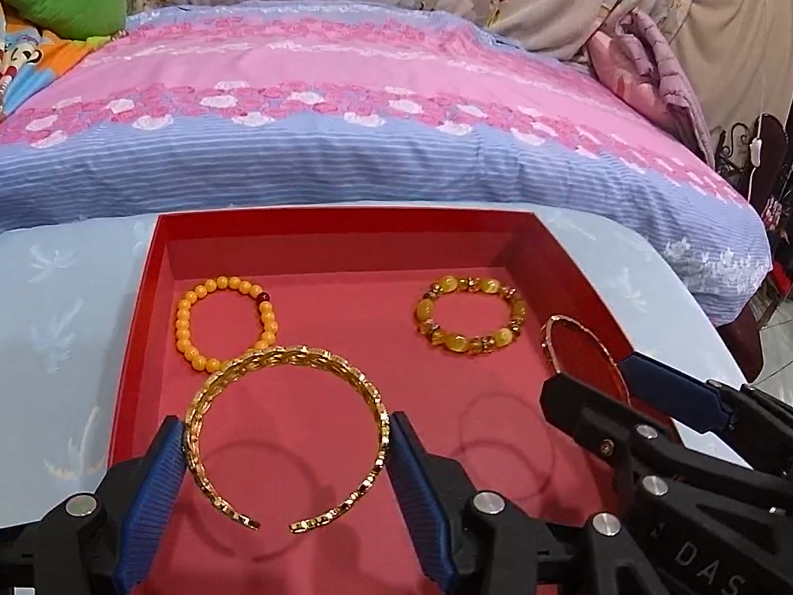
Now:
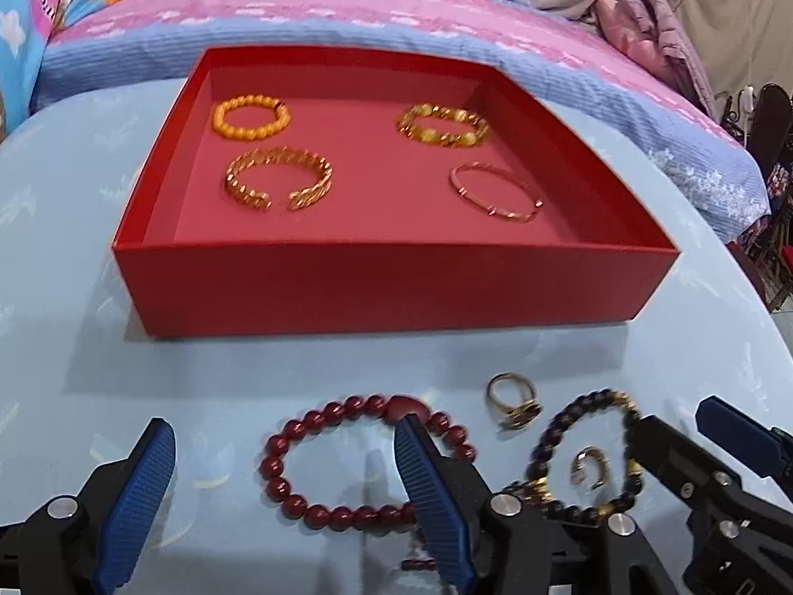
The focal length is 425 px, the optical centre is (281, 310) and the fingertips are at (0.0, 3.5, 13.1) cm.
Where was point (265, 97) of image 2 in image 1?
[243, 281]
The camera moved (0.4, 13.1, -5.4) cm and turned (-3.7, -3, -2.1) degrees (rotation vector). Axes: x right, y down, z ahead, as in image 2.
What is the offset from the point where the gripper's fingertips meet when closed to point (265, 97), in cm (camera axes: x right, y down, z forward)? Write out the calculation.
In image 1: (243, 281)
Lens distortion: too large to triangulate
Depth by eye ≈ 30.0 cm
Right of the camera ≈ -1.2 cm
Down from the camera ≈ -16.5 cm
From the fingertips = (right, down, depth) - fingertips = (-1.2, -16.5, 30.0) - (0.0, 3.5, 13.1) = (-1.2, -20.0, 16.9) cm
Between the fingers? no
